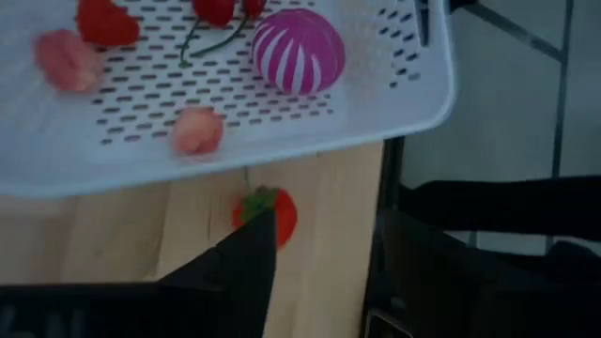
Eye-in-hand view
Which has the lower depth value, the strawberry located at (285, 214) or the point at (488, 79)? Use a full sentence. Between the strawberry located at (285, 214) and the point at (488, 79), the lens is nearest to the strawberry located at (285, 214).
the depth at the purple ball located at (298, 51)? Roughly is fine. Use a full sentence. The purple ball located at (298, 51) appears at a camera distance of 17 cm.
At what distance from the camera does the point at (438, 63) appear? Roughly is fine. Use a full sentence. Measured from the camera, the point at (438, 63) is 16 cm away.
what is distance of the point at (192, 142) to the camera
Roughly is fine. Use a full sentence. Judging by eye, the point at (192, 142) is 17 cm from the camera.
